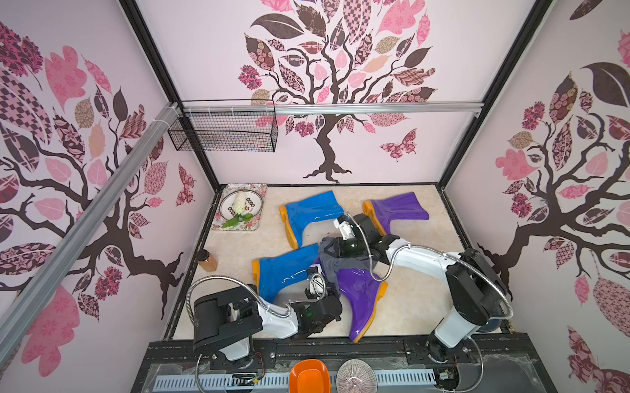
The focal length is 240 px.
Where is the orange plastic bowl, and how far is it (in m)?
(306, 375), 0.713 m
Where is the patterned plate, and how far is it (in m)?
(254, 203), 1.137 m
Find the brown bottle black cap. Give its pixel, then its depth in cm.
(207, 261), 87.1 cm
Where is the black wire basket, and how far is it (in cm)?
(206, 126), 96.4 cm
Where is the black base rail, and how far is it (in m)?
(174, 353), 0.765 m
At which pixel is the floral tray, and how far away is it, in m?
(240, 207), 1.082 m
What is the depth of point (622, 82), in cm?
53.4
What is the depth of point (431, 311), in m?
0.842
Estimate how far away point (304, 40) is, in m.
0.773
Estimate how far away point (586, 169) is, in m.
0.605
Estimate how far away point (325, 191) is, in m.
1.186
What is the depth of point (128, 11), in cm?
68.2
